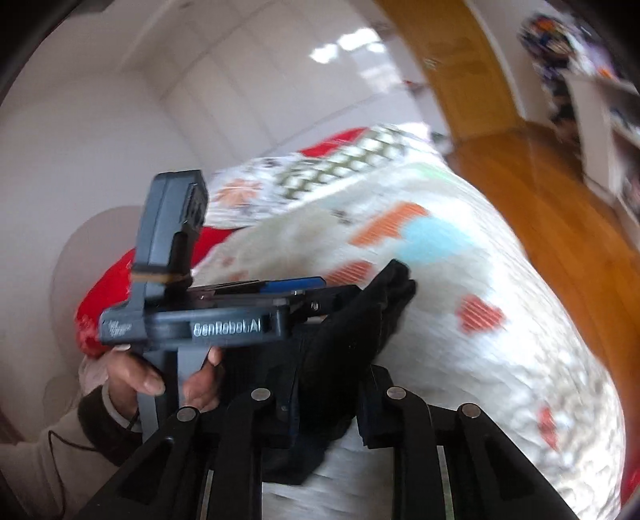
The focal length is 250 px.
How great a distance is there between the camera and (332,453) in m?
0.145

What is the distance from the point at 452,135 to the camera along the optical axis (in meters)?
2.051

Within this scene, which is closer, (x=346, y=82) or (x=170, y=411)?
(x=170, y=411)

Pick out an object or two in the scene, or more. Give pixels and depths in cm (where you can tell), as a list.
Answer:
- quilted bed (500,360): 13.8 cm
- wooden door (460,68)
- pants (352,332)

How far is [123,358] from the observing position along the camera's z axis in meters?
0.121

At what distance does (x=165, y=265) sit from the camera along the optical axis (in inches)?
4.53

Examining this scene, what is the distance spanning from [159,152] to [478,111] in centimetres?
329.8

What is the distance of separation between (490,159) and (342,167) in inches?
68.06

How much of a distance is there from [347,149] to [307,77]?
1.627 m

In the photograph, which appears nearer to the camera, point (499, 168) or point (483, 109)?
point (499, 168)

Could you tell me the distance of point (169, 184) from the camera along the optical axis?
0.114 meters

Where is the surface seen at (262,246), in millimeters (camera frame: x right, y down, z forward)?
(-140, -88, 567)

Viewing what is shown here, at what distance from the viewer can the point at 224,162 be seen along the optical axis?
2.216m

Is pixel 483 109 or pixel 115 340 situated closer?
pixel 115 340

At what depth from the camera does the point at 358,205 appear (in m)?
0.453

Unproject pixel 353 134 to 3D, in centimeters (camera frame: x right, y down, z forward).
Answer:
(16.6, -78.0, 111.6)

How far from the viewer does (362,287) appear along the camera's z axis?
0.270 meters

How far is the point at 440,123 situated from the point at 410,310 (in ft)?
8.860
